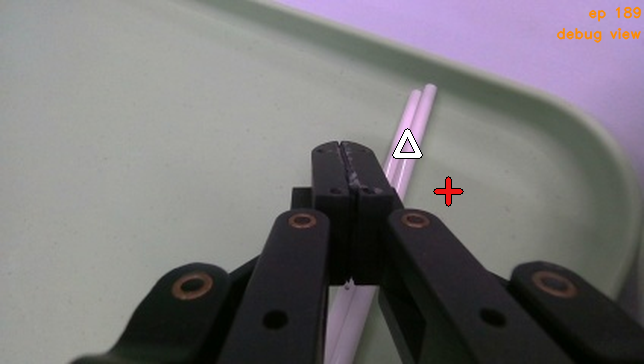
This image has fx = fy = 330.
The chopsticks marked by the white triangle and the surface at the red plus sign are 0.020 metres apart.
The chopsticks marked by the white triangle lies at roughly 0.108 metres from the camera.
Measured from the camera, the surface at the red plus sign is 0.099 metres away.
